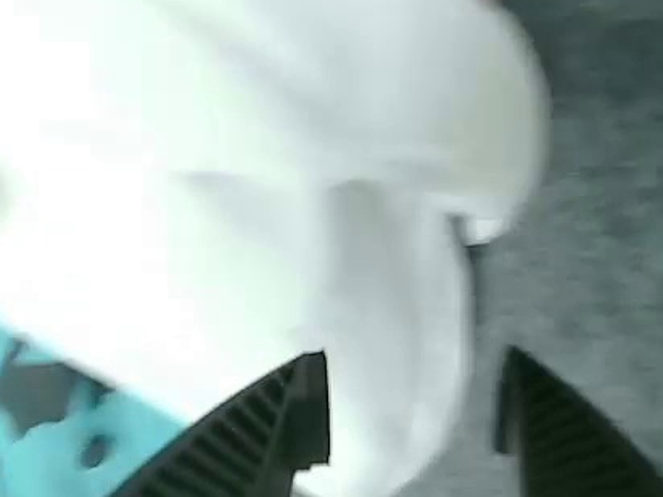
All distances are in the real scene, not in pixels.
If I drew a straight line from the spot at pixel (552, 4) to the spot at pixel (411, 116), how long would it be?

0.093 m

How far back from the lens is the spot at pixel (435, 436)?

0.214 m

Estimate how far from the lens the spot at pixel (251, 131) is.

0.147 m

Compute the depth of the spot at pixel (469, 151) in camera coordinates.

0.167 m

